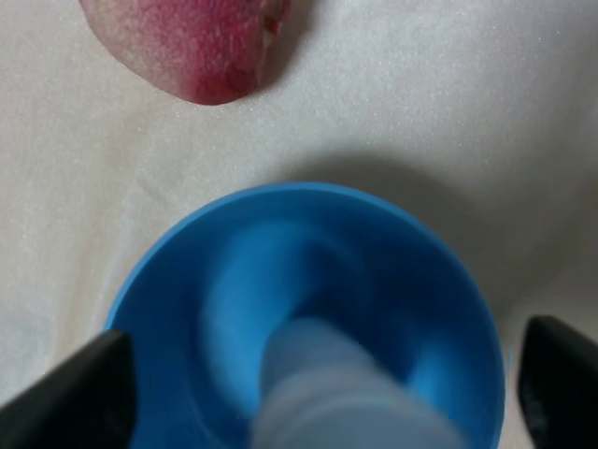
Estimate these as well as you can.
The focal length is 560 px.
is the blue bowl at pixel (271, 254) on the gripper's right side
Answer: no
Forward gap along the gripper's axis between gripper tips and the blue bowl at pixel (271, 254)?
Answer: About 8.0 centimeters.
